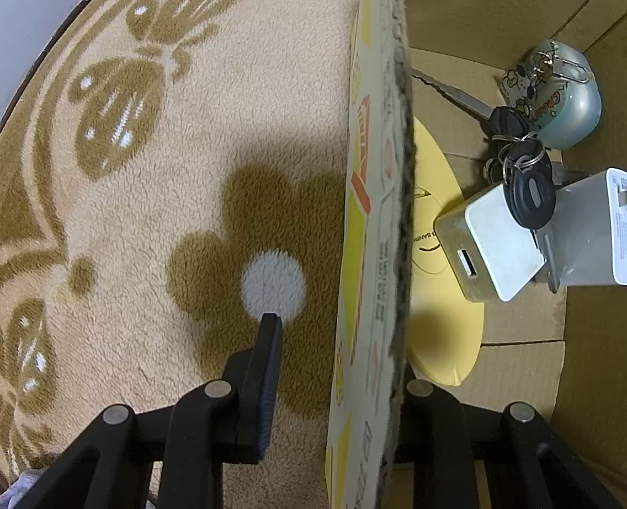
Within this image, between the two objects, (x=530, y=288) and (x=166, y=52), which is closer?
(x=530, y=288)

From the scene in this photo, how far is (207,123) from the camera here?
0.580 ft

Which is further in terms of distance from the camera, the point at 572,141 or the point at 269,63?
the point at 269,63

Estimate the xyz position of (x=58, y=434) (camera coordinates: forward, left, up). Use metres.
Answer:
(0.157, 0.172, -0.125)

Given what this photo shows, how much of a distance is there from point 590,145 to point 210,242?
0.711 feet

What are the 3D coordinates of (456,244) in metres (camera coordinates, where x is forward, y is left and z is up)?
(0.138, -0.062, 0.004)

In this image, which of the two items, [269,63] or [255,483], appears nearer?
[255,483]

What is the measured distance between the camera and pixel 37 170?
0.191 meters

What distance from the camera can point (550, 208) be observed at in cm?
13.0

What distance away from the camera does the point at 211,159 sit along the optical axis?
17.4 centimetres

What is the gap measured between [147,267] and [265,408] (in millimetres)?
122

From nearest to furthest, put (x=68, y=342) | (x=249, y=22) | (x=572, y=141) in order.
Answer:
(x=572, y=141) → (x=68, y=342) → (x=249, y=22)

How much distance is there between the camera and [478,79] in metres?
0.166

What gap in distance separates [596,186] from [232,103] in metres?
0.194

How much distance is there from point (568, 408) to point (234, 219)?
0.221 m

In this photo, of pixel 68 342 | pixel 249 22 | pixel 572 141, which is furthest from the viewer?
pixel 249 22

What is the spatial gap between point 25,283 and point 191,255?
0.150 metres

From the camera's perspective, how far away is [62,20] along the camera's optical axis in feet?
0.720

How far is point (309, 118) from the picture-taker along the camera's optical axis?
6.80 inches

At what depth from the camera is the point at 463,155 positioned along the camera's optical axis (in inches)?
6.41

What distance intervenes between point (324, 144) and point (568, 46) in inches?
5.96

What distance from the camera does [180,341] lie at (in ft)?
0.535

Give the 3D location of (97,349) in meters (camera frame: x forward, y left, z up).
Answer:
(0.163, 0.124, -0.056)
